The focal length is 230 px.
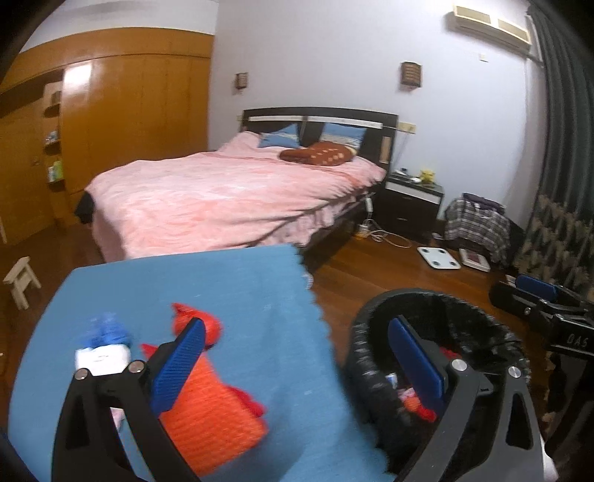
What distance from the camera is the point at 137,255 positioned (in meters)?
0.49

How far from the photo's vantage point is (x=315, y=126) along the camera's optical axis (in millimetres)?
2065

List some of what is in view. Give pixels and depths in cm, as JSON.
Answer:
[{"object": "blue mat", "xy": [230, 297], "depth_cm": 37.1}]

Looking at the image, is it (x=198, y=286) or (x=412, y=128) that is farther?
(x=412, y=128)

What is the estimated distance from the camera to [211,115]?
2875 millimetres

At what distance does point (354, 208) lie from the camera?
1474 millimetres

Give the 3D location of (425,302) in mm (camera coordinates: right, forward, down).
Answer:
(253, 389, 98)

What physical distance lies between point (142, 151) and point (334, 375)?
3.27 metres

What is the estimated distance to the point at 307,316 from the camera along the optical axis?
0.35 meters

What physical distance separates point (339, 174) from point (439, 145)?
1.12m

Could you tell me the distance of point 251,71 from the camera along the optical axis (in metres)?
2.21

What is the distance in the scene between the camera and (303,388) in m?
0.24

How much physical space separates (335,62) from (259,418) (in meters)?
2.64

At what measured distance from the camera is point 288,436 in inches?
7.21

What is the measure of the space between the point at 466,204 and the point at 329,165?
115.1 cm

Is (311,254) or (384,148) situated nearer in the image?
(311,254)

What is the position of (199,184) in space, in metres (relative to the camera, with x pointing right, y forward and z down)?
(-0.422, 0.892, -0.299)

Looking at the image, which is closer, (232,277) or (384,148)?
(232,277)
